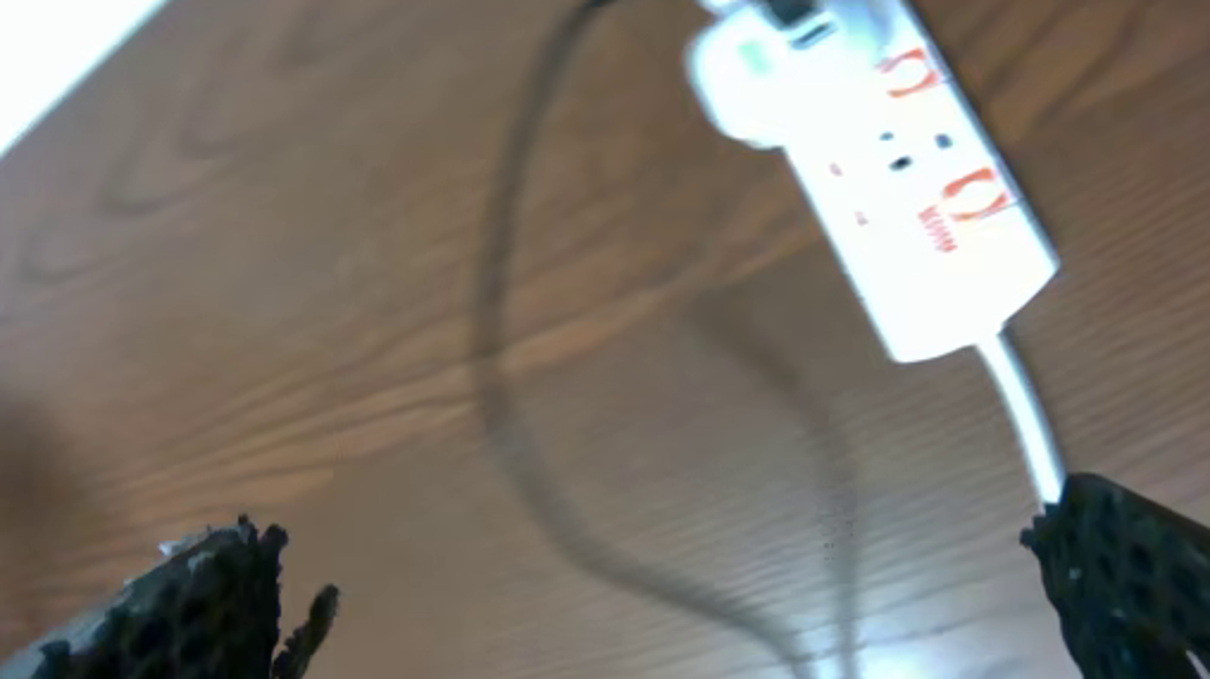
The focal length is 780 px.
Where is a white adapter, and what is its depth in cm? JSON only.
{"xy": [825, 84], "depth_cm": 27.9}
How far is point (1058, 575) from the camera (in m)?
0.089
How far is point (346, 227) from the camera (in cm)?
44.6
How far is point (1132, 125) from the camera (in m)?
0.284
